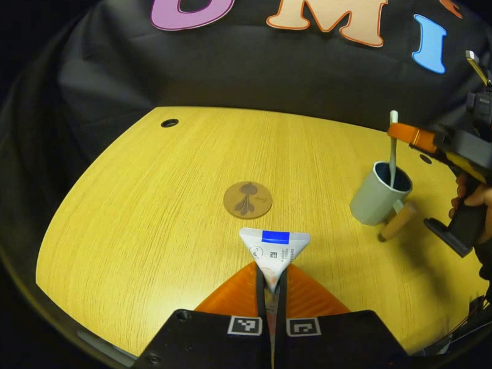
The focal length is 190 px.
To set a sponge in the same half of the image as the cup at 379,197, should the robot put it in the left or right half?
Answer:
Right
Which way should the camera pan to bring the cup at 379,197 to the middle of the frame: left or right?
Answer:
Right
